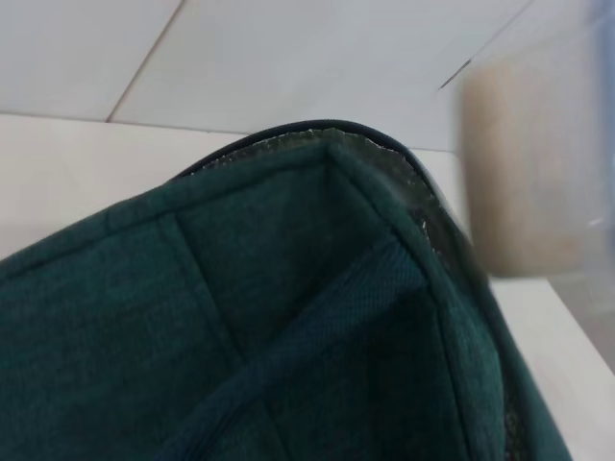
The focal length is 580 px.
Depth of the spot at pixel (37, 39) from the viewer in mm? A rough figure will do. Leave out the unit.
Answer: 345
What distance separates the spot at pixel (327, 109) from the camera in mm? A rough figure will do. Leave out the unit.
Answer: 585
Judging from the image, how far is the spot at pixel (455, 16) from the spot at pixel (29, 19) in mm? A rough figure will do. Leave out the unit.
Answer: 378
